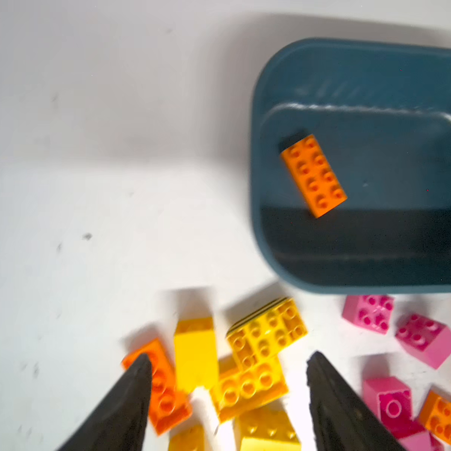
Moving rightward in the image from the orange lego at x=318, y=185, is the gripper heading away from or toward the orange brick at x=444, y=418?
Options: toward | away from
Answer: toward
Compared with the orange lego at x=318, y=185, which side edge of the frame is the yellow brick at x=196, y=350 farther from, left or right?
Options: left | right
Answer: right
